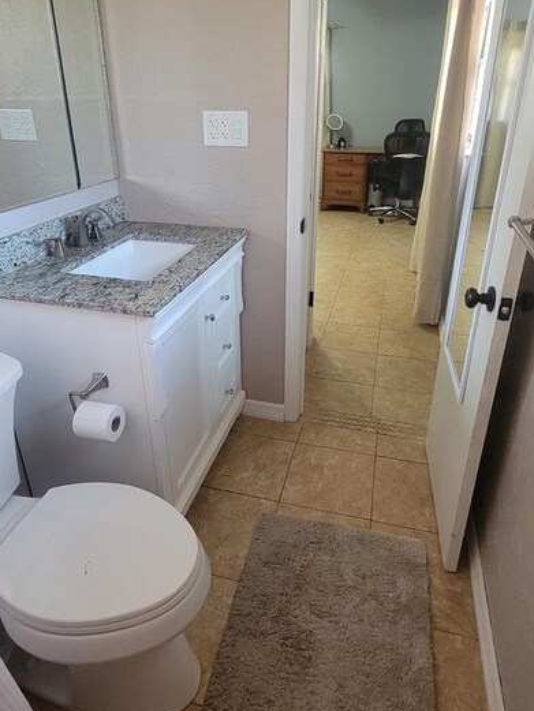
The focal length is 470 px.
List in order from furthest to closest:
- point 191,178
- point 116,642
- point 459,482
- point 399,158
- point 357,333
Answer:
point 399,158 → point 357,333 → point 191,178 → point 459,482 → point 116,642

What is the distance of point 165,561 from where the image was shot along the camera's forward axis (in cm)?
109

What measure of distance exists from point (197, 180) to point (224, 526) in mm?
1312

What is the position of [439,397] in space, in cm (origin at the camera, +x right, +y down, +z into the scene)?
(67, 15, 182)

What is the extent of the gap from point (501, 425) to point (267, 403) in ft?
3.55

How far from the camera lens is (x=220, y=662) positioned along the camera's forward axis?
1348mm

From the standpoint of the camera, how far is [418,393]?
243cm

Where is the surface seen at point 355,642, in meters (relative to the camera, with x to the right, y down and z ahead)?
(0.25, 0.78, 1.39)

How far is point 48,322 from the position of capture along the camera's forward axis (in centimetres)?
134

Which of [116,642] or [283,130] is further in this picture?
[283,130]

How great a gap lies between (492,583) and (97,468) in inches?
47.7

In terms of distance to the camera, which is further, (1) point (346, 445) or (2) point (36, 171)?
(1) point (346, 445)

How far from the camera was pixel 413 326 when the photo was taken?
3.06 meters

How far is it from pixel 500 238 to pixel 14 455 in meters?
1.38

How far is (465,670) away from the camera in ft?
4.39

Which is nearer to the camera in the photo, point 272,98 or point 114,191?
point 272,98

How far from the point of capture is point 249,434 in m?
2.16

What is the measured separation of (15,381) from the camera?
119cm

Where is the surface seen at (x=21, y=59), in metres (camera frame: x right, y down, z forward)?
(-0.77, -0.93, 1.37)

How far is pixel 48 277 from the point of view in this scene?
141cm

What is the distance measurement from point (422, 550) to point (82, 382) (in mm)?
1228

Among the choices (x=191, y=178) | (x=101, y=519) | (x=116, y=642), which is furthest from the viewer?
(x=191, y=178)

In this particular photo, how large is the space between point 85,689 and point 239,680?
1.24 ft
